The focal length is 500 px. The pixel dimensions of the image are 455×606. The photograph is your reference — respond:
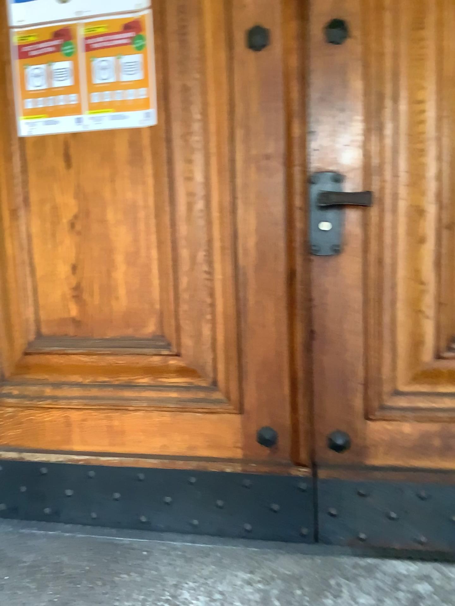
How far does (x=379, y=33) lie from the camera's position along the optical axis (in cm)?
127

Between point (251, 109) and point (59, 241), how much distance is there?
0.68 metres

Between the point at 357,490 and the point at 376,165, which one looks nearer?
the point at 376,165

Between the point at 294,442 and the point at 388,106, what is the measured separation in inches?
37.6

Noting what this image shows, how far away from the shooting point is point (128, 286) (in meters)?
1.48

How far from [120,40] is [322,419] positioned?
1201 millimetres

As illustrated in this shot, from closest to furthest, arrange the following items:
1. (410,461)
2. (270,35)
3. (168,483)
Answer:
1. (270,35)
2. (410,461)
3. (168,483)

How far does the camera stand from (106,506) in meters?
1.57

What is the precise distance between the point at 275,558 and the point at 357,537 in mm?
247

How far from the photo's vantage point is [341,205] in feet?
4.41

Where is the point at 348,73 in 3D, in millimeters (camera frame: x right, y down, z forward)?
(314, -575, 1294)

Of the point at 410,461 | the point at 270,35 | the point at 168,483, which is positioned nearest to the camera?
the point at 270,35

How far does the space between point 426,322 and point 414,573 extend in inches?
26.1

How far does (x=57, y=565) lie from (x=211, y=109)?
1.33 m

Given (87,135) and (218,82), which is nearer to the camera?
(218,82)

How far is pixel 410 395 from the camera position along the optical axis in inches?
54.1

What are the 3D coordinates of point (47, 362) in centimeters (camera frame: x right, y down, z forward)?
(-56, 20, 156)

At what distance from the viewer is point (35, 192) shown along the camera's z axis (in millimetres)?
1493

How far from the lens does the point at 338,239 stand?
4.46 feet

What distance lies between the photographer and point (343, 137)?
1.32 metres

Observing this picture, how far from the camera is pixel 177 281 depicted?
144cm

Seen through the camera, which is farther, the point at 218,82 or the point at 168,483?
the point at 168,483

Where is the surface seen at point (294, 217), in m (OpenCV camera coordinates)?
(0.18, -0.21, 1.37)
